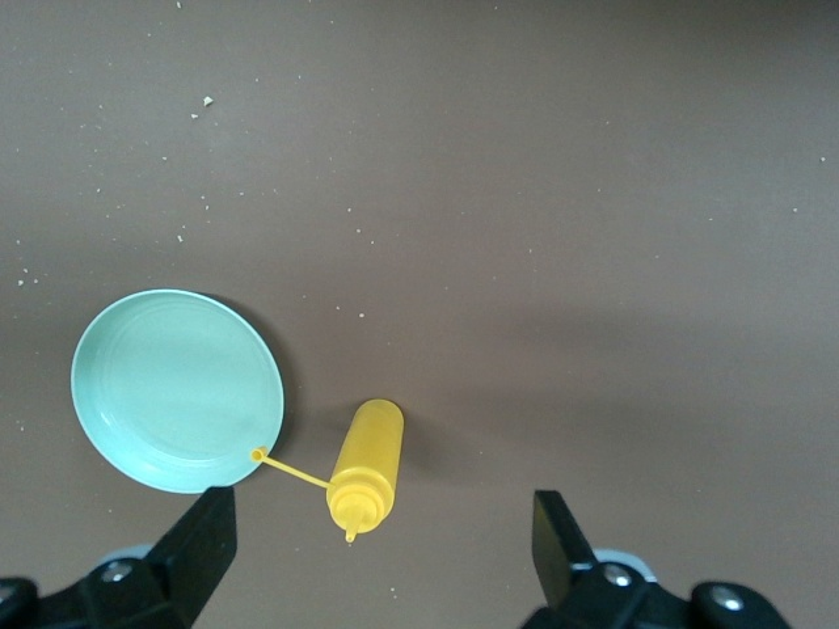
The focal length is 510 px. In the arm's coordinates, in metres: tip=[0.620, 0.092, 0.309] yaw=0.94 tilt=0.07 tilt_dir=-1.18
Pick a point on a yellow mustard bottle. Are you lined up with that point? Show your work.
Yellow mustard bottle: at (362, 484)
Spot straight below the gripper: (419, 323)
Error right in the image ≈ -0.035 m
Error up in the image ≈ -0.085 m
Image right, in the arm's axes = (cos(yaw), sin(yaw)) = (cos(0.94), sin(0.94)) = (0.590, 0.808)
Image up, in the arm's axes = (-sin(yaw), cos(yaw)) = (-0.808, 0.590)
Move = error right × image right + error up × image up = -0.035 × (0.590, 0.808) + (-0.085) × (-0.808, 0.590) = (0.048, -0.078) m
Goal = tip + move = (0.620, 0.092) + (0.048, -0.078) = (0.668, 0.014) m
Length of the move = √(0.048² + (-0.078)²) = 0.092 m
Lined up (within 0.02 m)? 0.092 ≥ 0.02, so no
